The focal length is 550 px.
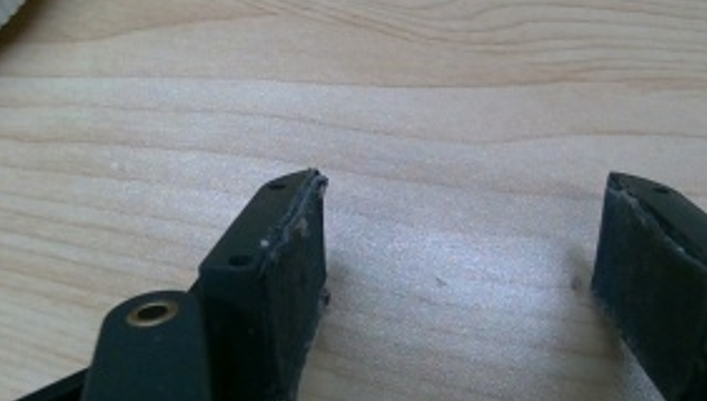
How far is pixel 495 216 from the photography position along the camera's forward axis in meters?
0.112

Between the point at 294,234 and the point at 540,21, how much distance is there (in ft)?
0.323

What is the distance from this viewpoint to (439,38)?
137 millimetres

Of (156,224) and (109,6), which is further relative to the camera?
(109,6)

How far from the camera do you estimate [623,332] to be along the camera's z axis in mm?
89

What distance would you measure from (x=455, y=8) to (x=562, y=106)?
0.134 feet

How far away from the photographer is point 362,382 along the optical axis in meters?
0.099

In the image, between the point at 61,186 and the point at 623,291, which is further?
the point at 61,186

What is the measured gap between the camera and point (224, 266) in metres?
0.066

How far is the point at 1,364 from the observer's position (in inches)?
4.25

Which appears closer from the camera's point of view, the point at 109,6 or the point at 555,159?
the point at 555,159

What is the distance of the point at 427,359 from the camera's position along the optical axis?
0.100m

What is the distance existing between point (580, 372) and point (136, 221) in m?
0.094

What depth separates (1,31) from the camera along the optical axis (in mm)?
151

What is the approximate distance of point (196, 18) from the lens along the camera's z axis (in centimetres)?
14.8

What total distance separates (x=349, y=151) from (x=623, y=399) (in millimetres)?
74

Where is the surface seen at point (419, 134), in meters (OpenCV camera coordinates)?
(0.015, -0.015, 0.124)

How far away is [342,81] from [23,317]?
0.268 feet

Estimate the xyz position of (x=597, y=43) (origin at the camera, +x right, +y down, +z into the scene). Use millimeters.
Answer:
(63, -40, 133)

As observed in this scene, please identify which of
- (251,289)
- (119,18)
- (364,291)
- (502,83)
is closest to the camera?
(251,289)

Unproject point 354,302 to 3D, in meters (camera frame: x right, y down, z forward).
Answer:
(0.001, 0.020, 0.106)

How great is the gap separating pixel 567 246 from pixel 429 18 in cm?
7.1

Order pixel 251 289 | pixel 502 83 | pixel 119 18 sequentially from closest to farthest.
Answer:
pixel 251 289 → pixel 502 83 → pixel 119 18
